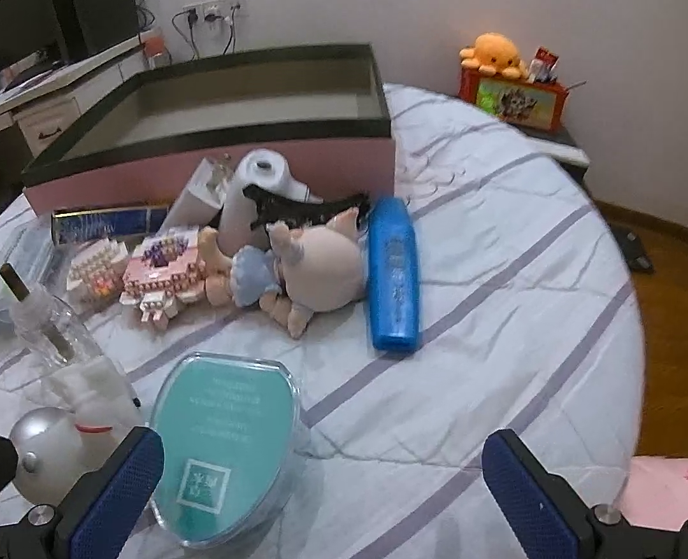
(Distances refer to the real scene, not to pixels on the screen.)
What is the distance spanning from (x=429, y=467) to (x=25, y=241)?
0.272 metres

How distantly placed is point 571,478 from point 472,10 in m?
1.372

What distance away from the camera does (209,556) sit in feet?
0.352

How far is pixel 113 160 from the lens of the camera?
0.728 ft

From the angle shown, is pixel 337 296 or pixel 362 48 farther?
pixel 362 48

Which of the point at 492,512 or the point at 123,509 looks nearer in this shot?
the point at 123,509

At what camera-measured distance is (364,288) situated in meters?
0.191

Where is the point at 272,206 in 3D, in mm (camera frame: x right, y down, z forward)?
(-33, -35, 181)

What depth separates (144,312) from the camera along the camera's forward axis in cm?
17.5

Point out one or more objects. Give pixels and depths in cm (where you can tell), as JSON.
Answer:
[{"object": "glass bottle", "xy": [50, 326]}, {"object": "silver ball", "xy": [45, 451], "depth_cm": 9.7}, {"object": "orange plush toy", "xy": [494, 53], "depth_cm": 95.3}, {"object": "pink block model", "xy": [162, 275], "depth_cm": 18.1}, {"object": "teal case", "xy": [225, 447], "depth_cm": 11.4}, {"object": "doll", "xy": [308, 269], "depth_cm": 17.0}]

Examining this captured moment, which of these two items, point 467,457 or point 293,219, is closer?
point 467,457

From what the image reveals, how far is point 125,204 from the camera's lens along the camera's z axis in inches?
9.03

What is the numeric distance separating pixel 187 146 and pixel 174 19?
54.75 inches

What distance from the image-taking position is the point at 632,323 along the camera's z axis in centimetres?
17.9

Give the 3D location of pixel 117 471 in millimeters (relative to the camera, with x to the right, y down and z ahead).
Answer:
(-53, 44, 73)

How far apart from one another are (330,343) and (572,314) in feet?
0.419

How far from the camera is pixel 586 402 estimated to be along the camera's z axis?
146 mm

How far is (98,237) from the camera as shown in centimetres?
21.5
